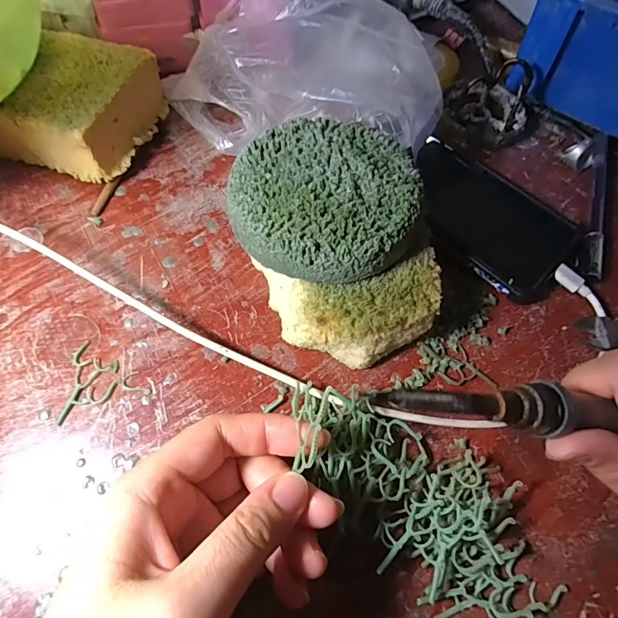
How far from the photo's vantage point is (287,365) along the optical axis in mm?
235

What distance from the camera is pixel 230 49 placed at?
0.25 metres

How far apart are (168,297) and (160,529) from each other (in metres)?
0.14

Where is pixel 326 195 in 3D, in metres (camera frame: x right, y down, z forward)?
(0.009, -0.058, 0.209)

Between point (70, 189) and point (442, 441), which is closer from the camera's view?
point (442, 441)

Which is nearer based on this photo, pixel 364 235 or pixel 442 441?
pixel 364 235

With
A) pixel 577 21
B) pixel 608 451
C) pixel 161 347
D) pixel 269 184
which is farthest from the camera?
pixel 577 21

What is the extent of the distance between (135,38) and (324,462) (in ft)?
1.10

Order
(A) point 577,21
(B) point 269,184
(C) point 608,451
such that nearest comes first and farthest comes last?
(C) point 608,451 < (B) point 269,184 < (A) point 577,21

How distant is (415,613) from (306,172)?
0.22 m

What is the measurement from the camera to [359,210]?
20.5 centimetres

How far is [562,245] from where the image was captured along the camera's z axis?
27.0 cm

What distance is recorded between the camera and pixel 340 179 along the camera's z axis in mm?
215

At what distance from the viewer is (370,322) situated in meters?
0.21

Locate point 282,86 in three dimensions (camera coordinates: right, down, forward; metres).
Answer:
(-0.016, -0.135, 0.250)

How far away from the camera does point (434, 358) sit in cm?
23.9

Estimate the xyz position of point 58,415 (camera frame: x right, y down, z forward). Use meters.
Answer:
(-0.133, 0.056, 0.218)

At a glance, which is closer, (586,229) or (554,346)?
(554,346)

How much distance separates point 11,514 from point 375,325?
0.20 meters

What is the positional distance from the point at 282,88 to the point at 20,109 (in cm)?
16.5

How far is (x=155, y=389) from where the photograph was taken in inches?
8.93

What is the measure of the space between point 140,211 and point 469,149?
0.24 m

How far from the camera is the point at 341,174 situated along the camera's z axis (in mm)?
216
